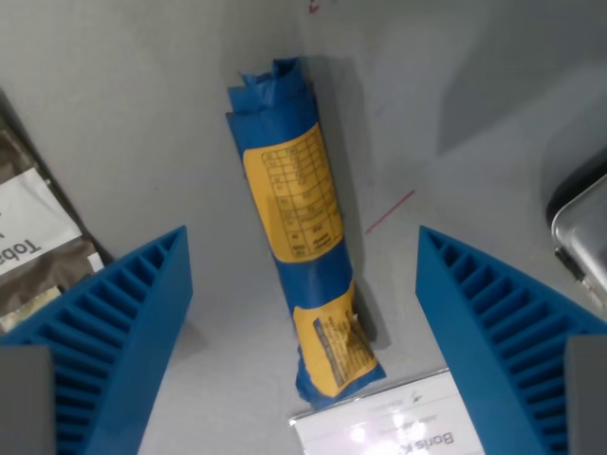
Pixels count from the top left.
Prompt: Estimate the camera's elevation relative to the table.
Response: 242 millimetres

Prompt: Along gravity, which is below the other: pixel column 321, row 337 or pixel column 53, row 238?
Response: pixel column 53, row 238

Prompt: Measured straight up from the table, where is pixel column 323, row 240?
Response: 31 millimetres

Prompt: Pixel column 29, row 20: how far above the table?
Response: 0 millimetres

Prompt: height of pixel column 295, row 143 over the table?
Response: 33 millimetres

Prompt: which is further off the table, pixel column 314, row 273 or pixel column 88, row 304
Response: pixel column 88, row 304

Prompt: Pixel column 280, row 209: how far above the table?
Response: 31 millimetres

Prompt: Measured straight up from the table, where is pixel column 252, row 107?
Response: 28 millimetres

